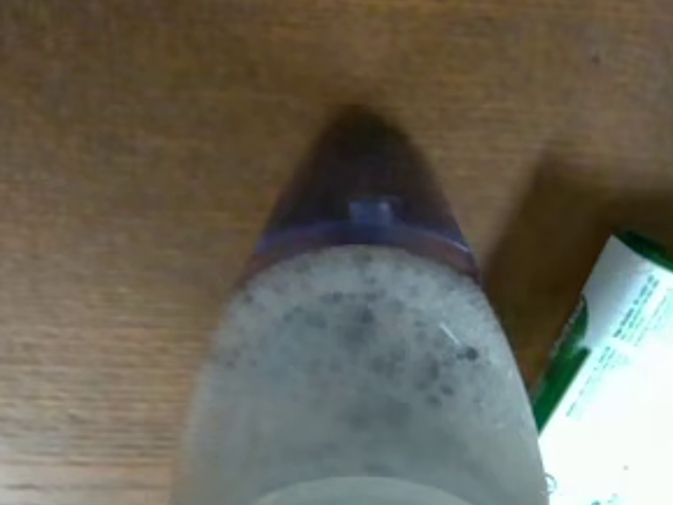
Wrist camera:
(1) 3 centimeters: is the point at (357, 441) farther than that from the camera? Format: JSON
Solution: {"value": true}
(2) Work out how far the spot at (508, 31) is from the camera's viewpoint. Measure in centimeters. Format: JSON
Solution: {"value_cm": 16.9}
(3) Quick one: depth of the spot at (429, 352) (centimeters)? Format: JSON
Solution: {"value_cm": 9.0}
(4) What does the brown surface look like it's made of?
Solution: It seems to be made of wood, or something with a wood-grain look.
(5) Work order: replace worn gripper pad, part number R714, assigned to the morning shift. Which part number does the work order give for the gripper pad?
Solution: R714
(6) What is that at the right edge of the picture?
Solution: It's a white and green item with small printed text on it.
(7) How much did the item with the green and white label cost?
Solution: The photo can't tell.
